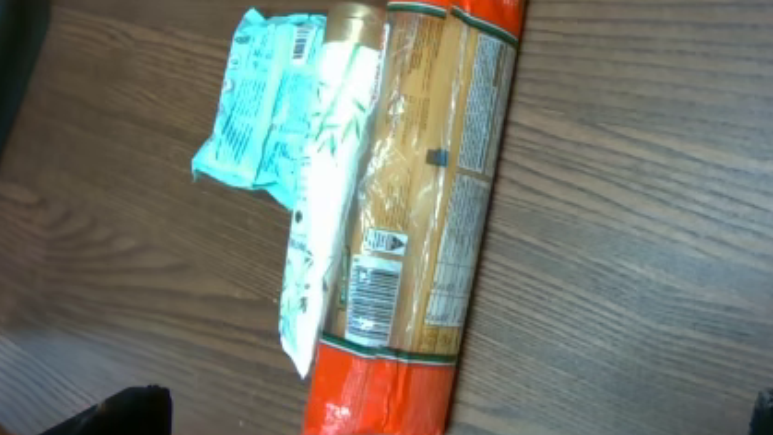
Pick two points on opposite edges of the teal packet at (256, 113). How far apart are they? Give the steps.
Real size: about 11.9 cm
Edges: (242, 186), (277, 16)
Apparent size = sqrt((277 - 242)^2 + (186 - 16)^2) = 174 px
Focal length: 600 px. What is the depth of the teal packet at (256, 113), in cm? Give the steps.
Depth = focal length * real size / apparent size = 600 * 11.9 / 174 = 41.0 cm
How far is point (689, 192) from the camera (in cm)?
30.4
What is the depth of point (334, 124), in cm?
33.5
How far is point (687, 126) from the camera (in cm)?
30.9
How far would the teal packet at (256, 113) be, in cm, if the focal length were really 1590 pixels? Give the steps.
Depth = focal length * real size / apparent size = 1590 * 11.9 / 174 = 108.7 cm
